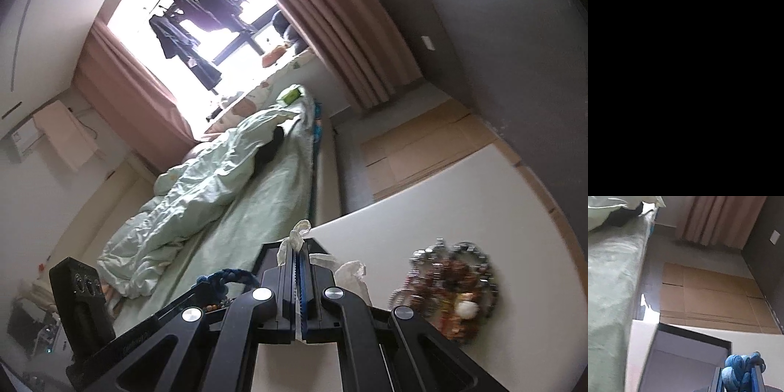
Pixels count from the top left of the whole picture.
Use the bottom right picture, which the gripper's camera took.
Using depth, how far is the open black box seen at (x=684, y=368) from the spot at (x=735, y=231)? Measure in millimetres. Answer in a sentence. The distance of the open black box seen at (x=684, y=368) from the spot at (x=735, y=231) is about 1573 millimetres.
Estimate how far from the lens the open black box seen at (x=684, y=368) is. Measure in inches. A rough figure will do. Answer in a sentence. From the lens, the open black box seen at (x=684, y=368) is about 10 inches away.
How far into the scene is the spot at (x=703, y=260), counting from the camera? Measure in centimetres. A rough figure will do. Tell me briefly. The depth of the spot at (x=703, y=260) is 156 centimetres.
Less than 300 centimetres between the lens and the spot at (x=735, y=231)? yes
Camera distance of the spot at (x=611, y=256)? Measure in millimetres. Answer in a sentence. From where the picture was taken, the spot at (x=611, y=256) is about 495 millimetres away.
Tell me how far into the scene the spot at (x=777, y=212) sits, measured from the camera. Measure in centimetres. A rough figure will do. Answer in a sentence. The distance between the lens and the spot at (x=777, y=212) is 133 centimetres.
